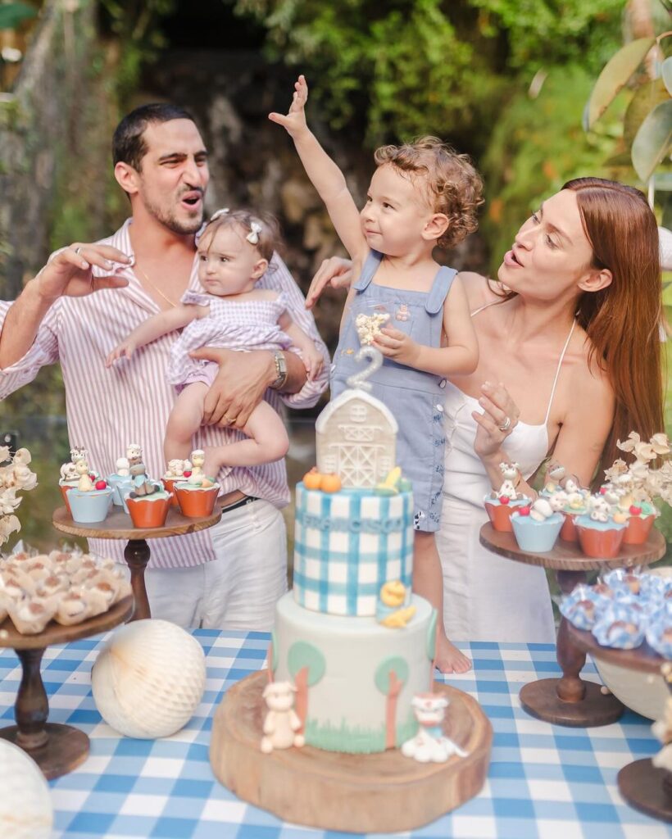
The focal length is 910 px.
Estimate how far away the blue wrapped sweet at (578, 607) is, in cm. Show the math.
Opposite edges: (588, 584), (578, 628)
Real span: about 7.9 cm
Span in pixels = sqrt((588 - 578)^2 + (628 - 584)^2) = 45 px
Distance from the camera = focal length * real span / span in pixels = 910 * 7.9 / 45 = 159.8 cm
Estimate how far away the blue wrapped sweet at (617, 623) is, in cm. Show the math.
Opposite edges: (590, 630), (643, 630)
Real span: about 8.7 cm
Span in pixels = 643 - 590 = 53 px
Distance from the camera = focal length * real span / span in pixels = 910 * 8.7 / 53 = 149.4 cm
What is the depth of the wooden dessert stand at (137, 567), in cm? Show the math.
Opposite edges: (52, 517), (221, 517)
Real span: about 35.3 cm
Span in pixels = 221 - 52 = 169 px
Distance from the camera = focal length * real span / span in pixels = 910 * 35.3 / 169 = 190.1 cm
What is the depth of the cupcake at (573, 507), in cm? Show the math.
Opposite edges: (576, 480), (567, 542)
Real span: about 12.8 cm
Span in pixels = sqrt((576 - 567)^2 + (542 - 480)^2) = 63 px
Distance from the camera = focal length * real span / span in pixels = 910 * 12.8 / 63 = 184.9 cm
